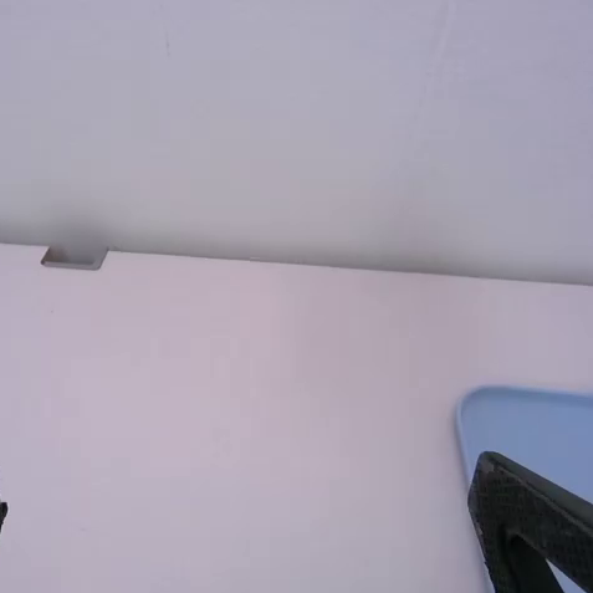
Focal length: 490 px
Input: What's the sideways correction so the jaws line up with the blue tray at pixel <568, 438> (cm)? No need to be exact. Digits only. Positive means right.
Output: 25
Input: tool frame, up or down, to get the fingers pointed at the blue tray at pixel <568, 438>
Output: down
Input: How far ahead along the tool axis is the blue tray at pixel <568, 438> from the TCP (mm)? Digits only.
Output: 206
